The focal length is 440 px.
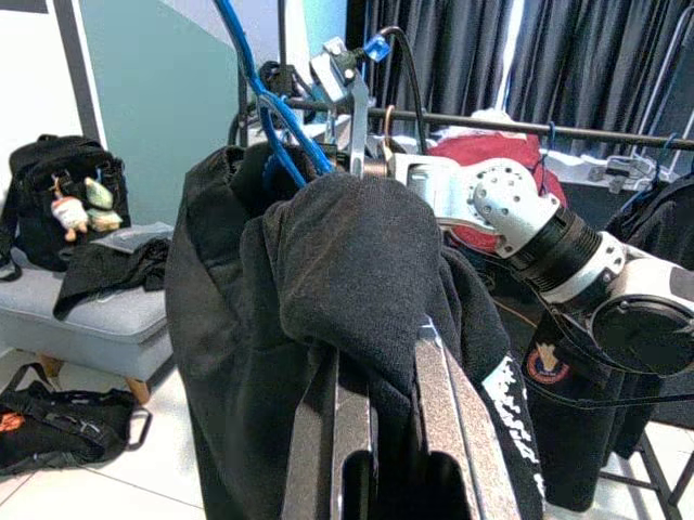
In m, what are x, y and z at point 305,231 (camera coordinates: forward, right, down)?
(0.105, -0.013, -0.006)

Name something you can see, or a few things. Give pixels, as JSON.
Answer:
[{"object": "rail", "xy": [564, 129]}]

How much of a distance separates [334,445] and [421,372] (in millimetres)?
19

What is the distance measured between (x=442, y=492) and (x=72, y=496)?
1184mm

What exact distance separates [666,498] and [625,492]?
8.0 centimetres

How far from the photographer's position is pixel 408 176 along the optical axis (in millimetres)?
317

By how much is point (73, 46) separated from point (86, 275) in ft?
2.253

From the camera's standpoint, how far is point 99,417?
1.027 meters

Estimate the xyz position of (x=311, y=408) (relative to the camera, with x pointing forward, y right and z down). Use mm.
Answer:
(71, -8, 25)

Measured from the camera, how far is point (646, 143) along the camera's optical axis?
0.801 metres

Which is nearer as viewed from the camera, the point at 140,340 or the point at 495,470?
the point at 495,470

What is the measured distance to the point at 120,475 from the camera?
3.209 feet

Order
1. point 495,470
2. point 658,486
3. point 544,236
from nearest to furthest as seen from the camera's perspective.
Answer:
point 495,470, point 544,236, point 658,486

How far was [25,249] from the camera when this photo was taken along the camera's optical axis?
1066 millimetres

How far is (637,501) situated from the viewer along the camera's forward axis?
39.94 inches

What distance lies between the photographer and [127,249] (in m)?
1.061

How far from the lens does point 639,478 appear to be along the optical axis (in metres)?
1.051

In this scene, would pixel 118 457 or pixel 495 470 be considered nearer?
pixel 495 470
